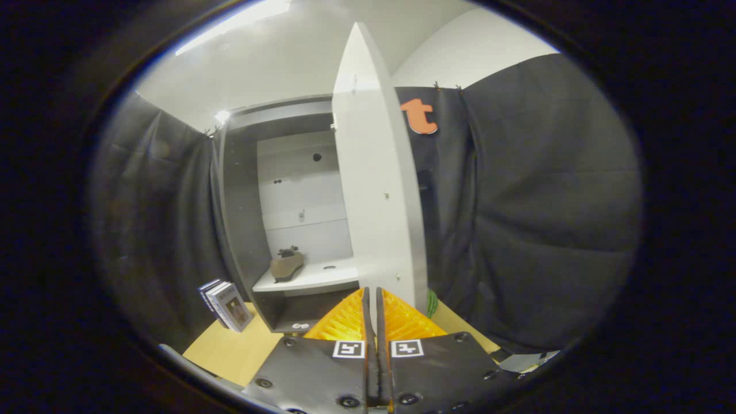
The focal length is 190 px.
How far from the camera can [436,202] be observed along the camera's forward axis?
885 mm

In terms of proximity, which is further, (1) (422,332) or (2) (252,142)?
(2) (252,142)

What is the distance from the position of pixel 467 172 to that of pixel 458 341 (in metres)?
0.953

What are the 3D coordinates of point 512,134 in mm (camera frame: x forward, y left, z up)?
(575, -604, 395)

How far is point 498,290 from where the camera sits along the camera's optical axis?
29.47 inches

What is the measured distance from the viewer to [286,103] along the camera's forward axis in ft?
1.213

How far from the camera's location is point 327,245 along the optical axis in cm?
74.6

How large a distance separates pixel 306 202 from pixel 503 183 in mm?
856

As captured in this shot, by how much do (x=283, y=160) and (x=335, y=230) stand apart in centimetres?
39.9

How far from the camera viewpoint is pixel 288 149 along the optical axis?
0.677 metres

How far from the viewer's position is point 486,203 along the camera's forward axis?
0.805m

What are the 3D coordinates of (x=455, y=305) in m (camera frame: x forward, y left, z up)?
(0.990, -0.528, -0.662)

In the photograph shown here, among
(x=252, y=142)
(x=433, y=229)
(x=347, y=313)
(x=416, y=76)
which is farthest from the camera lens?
(x=416, y=76)

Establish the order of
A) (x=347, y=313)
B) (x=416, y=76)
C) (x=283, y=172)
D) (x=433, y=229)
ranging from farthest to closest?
(x=416, y=76) → (x=433, y=229) → (x=283, y=172) → (x=347, y=313)

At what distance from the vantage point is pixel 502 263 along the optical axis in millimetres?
724

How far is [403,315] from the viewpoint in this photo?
0.101m

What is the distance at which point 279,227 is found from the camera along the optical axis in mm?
693

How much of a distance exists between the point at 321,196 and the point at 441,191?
1.842 ft

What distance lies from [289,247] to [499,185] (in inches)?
38.07

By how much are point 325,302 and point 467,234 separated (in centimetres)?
77.9

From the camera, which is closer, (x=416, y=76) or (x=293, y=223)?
(x=293, y=223)

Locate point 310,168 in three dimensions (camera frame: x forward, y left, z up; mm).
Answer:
(713, 251, 212)

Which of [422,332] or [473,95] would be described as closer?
[422,332]
